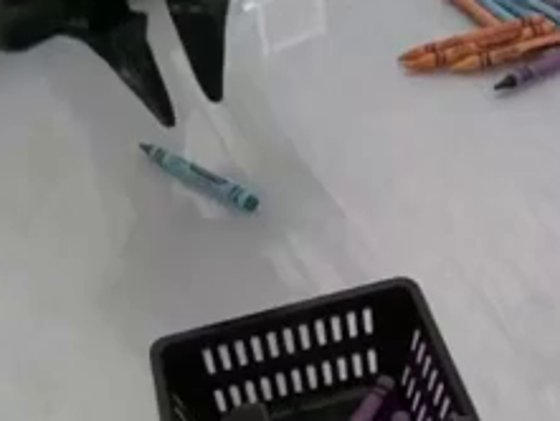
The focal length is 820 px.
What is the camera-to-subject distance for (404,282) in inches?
13.24

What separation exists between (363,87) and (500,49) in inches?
3.38

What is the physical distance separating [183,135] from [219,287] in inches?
5.00

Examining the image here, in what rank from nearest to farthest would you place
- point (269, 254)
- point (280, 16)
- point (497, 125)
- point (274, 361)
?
point (274, 361) < point (269, 254) < point (497, 125) < point (280, 16)

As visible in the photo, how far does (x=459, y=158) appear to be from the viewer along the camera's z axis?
0.467 m

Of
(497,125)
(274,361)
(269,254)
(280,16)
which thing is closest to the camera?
(274,361)

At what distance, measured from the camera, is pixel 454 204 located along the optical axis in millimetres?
444

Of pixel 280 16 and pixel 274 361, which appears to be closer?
pixel 274 361

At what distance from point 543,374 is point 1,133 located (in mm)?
366

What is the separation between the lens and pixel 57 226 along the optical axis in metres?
0.469

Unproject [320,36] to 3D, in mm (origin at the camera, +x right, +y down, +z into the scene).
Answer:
(27, -114, 568)

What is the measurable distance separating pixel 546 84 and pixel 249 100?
0.180 meters

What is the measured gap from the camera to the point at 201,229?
45.3cm

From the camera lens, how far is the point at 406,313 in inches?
13.37

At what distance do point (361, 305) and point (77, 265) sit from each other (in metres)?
0.179

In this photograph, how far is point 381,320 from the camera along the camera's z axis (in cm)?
34.5

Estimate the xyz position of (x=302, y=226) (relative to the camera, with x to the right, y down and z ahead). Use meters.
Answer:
(0.012, 0.010, 0.445)

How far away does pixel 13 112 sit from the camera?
21.68 inches

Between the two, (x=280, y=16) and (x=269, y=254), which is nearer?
(x=269, y=254)

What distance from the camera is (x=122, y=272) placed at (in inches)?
17.21

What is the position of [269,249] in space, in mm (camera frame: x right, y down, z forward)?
(-6, 22, 436)

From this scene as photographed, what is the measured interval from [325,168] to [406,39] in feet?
0.425
